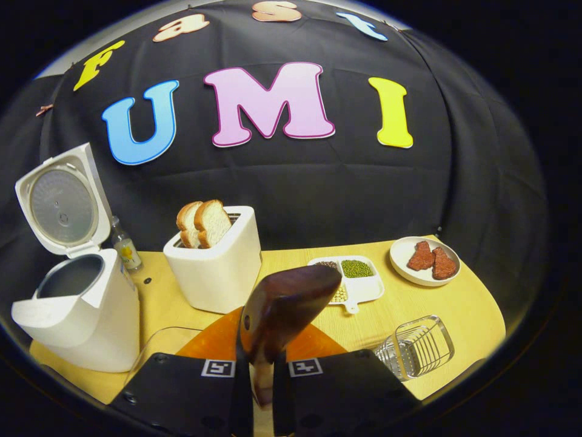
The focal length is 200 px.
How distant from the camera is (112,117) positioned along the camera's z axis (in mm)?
359

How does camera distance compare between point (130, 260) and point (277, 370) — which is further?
point (130, 260)

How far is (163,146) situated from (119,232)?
1.035 feet

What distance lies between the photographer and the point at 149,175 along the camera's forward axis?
0.482 m

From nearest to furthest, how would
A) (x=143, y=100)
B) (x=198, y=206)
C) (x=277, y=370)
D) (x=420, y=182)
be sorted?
(x=277, y=370), (x=198, y=206), (x=143, y=100), (x=420, y=182)

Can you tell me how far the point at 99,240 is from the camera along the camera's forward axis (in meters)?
0.249

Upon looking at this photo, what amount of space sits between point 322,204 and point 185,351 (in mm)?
567

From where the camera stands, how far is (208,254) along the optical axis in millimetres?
254

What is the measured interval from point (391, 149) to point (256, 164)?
0.447 meters

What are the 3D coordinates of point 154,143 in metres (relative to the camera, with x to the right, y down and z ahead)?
(-0.401, -0.268, 0.446)

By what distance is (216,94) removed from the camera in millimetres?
422

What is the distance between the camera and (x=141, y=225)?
0.539 meters

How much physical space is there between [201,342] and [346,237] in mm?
624

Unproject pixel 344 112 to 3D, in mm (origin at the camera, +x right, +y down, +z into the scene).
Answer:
(176, -358, 494)

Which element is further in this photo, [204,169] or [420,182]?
[420,182]

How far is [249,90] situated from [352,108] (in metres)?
0.310

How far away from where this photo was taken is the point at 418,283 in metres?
0.328

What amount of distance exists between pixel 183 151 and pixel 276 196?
1.049 ft

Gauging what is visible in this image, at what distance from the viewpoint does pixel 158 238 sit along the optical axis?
569 millimetres

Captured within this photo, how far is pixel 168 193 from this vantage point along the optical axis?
518 mm

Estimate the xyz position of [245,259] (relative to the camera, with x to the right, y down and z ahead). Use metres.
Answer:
(-0.082, 0.086, 0.345)

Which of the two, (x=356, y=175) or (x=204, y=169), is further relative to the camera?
(x=356, y=175)

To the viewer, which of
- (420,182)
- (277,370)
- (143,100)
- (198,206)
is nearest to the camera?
(277,370)
